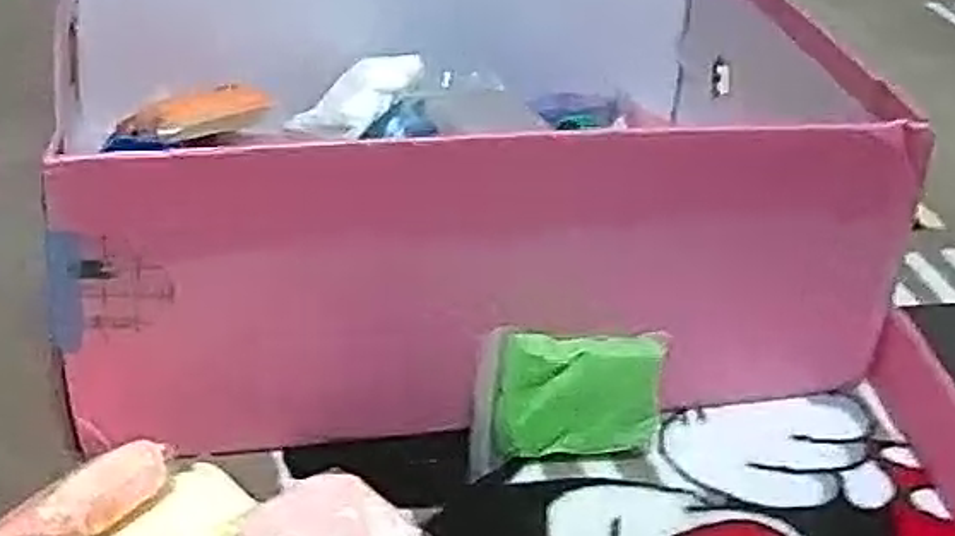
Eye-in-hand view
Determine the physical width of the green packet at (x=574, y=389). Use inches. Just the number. 1.6
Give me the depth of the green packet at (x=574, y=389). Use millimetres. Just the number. 403
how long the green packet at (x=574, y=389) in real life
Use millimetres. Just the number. 61
